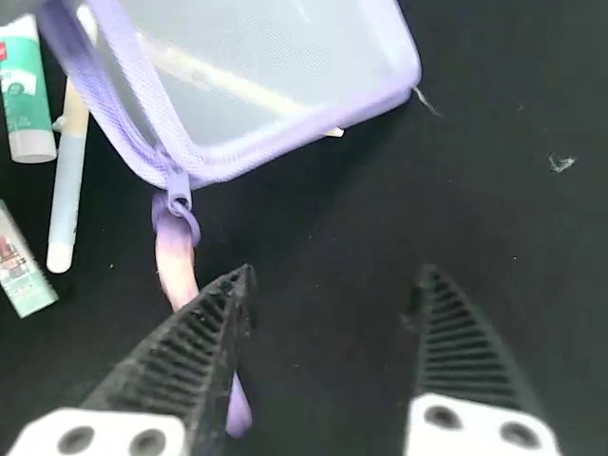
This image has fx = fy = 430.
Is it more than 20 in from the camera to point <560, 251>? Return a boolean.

false

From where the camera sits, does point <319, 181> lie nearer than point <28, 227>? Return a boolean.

false

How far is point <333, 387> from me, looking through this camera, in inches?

10.6 in

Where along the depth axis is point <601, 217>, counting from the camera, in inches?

13.1 in

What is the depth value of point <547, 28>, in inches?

13.0 in

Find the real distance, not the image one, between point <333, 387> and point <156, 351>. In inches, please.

7.8 in

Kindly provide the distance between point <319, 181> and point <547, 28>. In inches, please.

8.8 in

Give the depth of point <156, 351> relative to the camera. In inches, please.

3.8 in

